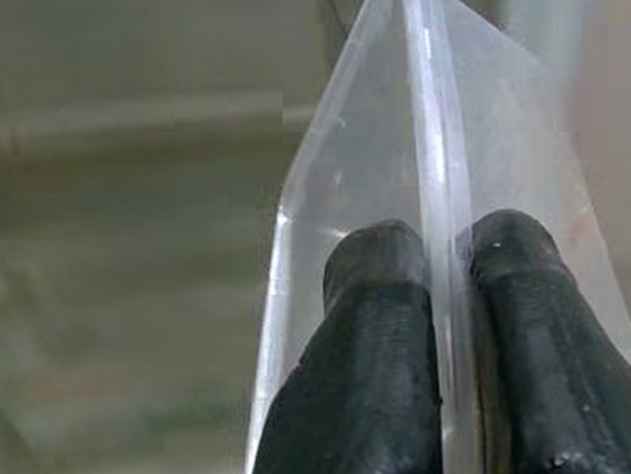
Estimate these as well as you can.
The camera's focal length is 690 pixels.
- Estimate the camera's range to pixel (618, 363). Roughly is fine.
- The distance from the camera to pixel (618, 363) is 6 cm.
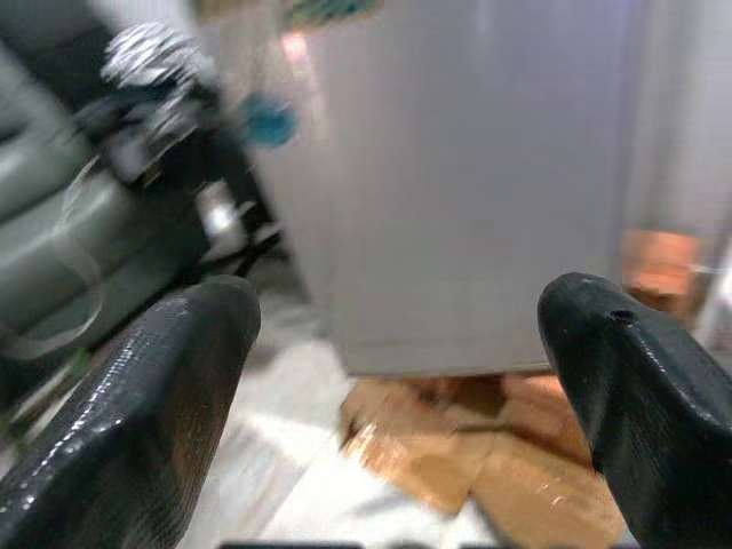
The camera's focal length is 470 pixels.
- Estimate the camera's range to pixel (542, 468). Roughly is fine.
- The distance from the camera to pixel (542, 468) is 82 cm.
